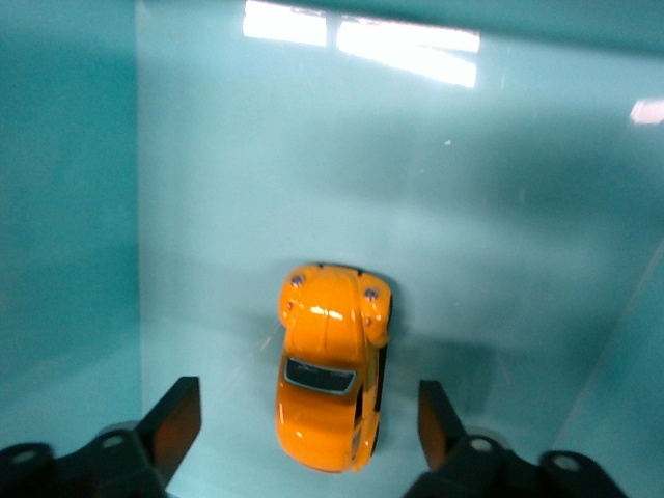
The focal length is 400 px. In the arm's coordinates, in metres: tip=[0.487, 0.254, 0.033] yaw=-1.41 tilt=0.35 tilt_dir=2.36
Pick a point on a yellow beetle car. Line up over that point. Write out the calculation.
Yellow beetle car: pixel (329, 378)
Spot straight below the gripper: (310, 405)
Gap right in the image: about 0.008 m
Gap up in the image: about 0.014 m
Image right, in the arm's axes = (cos(yaw), sin(yaw)) = (cos(-1.41), sin(-1.41)) = (0.160, -0.987)
Image up, in the arm's axes = (-sin(yaw), cos(yaw)) = (0.987, 0.160)
Move = gap right * image right + gap up * image up = 0.008 * (0.160, -0.987) + 0.014 * (0.987, 0.160) = (0.015, -0.006) m
Goal = tip + move = (0.487, 0.254) + (0.015, -0.006) = (0.502, 0.248) m
Length of the move = sqrt(0.015^2 + (-0.006)^2) = 0.016 m
Lined up before the move (within 0.02 m)? 0.016 < 0.02, so yes
